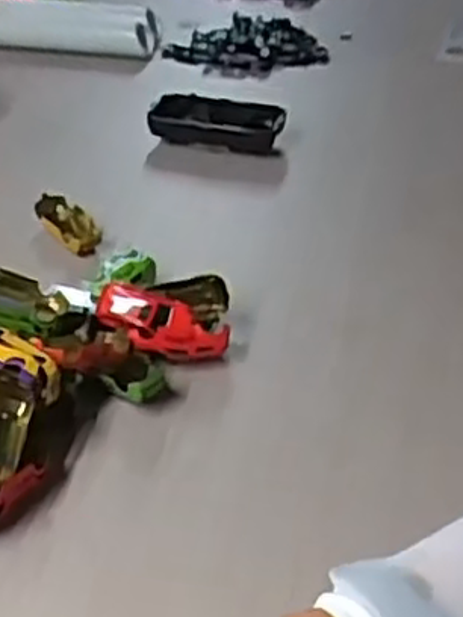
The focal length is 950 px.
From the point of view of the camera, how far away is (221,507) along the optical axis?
1.719 feet

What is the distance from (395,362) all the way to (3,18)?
20.92 inches

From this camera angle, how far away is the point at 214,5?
0.937 metres

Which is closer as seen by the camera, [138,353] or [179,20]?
[138,353]

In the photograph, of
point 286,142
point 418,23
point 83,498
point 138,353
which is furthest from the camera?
point 418,23

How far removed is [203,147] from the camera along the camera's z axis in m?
0.767

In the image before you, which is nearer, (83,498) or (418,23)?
(83,498)

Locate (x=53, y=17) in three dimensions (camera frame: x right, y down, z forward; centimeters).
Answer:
(-16.6, -26.6, 90.3)

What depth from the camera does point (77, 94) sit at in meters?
0.859

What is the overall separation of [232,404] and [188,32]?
0.461 m

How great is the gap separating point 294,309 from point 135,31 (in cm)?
38.3

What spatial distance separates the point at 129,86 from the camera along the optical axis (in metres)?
0.872

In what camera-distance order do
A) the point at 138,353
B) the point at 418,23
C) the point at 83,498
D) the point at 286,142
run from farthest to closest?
the point at 418,23
the point at 286,142
the point at 138,353
the point at 83,498

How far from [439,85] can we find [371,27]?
82mm

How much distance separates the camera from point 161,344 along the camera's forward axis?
1.851 ft

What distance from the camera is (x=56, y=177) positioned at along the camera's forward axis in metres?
0.798

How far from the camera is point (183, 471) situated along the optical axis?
1.731 feet

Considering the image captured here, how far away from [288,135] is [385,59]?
0.116 metres

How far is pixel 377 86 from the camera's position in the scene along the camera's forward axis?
2.628 ft

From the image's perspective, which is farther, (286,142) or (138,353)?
(286,142)

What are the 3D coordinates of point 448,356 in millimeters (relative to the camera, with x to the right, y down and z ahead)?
(137, 32, 619)

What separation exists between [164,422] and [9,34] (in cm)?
51.8

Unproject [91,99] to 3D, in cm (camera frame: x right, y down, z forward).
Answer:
(-12.4, -18.3, 85.6)
